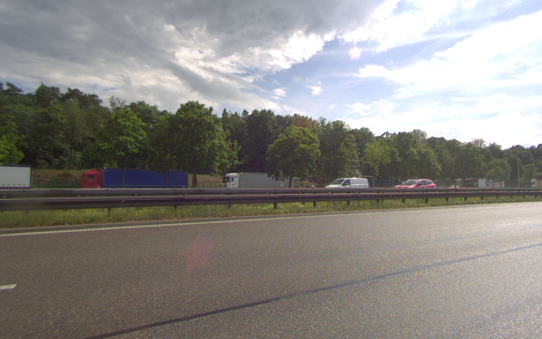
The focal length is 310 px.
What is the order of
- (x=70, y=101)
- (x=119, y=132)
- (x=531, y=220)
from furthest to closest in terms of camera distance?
(x=70, y=101) > (x=119, y=132) > (x=531, y=220)

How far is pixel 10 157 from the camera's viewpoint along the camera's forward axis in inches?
1975

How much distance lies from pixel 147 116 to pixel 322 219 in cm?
5792

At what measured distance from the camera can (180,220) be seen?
9.86 meters

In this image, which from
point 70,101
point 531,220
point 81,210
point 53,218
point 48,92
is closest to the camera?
point 53,218

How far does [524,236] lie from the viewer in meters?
8.10

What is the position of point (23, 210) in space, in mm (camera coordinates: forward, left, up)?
(8207, 6625, -1055)

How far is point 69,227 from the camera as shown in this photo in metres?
8.34

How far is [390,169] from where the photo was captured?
70998 mm

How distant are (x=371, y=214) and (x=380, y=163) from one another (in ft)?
192

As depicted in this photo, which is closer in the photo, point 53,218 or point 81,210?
point 53,218

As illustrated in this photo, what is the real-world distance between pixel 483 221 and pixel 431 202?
662 centimetres

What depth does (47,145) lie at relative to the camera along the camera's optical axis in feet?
214

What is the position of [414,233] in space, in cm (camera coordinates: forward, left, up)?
(818, -377, -161)

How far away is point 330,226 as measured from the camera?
342 inches

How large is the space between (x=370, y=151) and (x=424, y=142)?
59.1ft

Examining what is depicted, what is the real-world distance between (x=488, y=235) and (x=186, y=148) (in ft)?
116

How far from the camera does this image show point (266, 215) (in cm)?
1135

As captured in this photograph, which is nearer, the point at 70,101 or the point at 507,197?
the point at 507,197

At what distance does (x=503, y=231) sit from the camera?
8771mm

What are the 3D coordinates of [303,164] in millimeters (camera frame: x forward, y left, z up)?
(47513, -4895, 683)

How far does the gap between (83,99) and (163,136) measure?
164 feet

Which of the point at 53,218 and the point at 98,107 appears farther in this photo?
the point at 98,107
